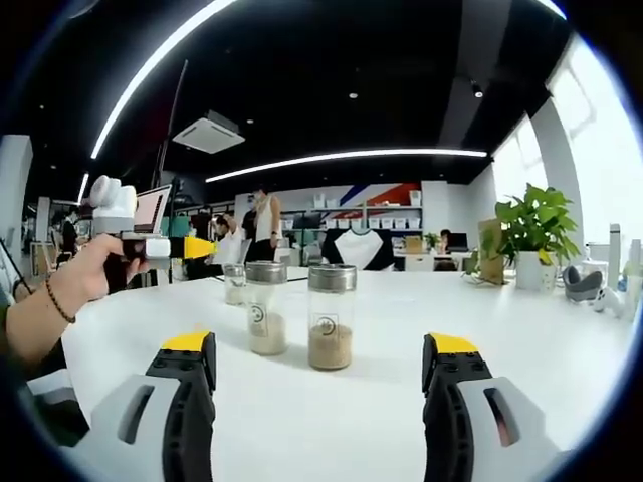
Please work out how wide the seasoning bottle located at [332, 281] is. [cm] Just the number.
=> 4.8
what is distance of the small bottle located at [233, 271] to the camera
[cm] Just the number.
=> 45.1
